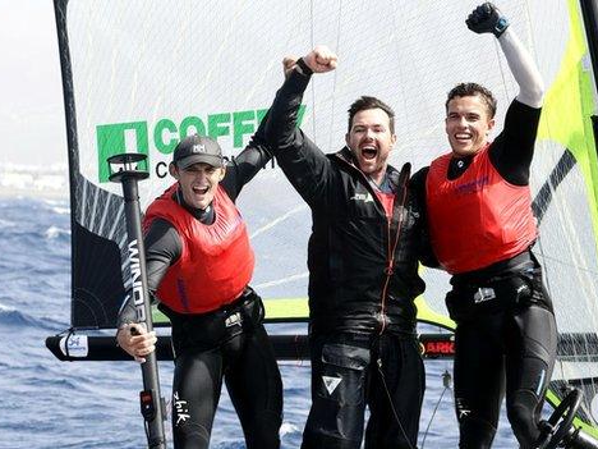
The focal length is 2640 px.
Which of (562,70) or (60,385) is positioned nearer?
(562,70)

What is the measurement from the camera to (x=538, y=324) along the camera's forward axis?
346 inches

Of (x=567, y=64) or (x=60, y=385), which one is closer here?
(x=567, y=64)

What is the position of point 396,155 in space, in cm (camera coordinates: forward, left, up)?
(1151, -43, 30)

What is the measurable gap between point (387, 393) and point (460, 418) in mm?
414

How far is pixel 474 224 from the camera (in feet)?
28.7

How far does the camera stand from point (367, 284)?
8.60m

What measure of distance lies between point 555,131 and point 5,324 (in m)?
20.8

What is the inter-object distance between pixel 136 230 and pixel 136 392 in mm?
13804

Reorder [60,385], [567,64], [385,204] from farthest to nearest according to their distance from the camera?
[60,385] > [567,64] > [385,204]

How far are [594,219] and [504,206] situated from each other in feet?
6.63

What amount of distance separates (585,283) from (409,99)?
46.5 inches

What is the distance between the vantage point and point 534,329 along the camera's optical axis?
877 centimetres

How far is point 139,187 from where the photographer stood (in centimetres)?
1216

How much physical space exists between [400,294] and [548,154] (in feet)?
7.56

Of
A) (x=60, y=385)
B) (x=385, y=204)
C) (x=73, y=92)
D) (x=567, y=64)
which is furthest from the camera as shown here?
(x=60, y=385)

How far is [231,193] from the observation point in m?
9.40

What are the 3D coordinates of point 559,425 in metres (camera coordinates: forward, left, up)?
(7.64, -0.75, -0.58)

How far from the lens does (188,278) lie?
8.97 m

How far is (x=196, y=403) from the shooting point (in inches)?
351

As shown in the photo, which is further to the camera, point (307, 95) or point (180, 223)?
point (307, 95)

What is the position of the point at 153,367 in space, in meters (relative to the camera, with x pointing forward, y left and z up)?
(8.36, 0.46, -0.45)

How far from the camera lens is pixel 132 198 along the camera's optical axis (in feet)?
28.2
